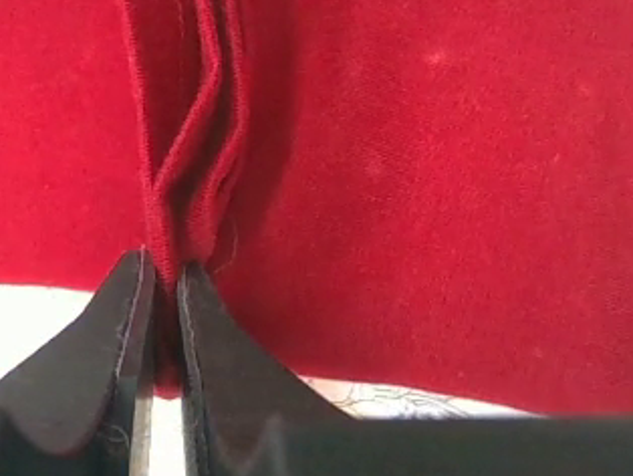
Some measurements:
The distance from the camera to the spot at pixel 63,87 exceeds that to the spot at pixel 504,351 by three centimetres.
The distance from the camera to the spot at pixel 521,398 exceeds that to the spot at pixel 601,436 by fourteen centimetres.
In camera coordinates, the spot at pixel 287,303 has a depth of nineteen centimetres.
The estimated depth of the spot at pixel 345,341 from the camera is eighteen centimetres.
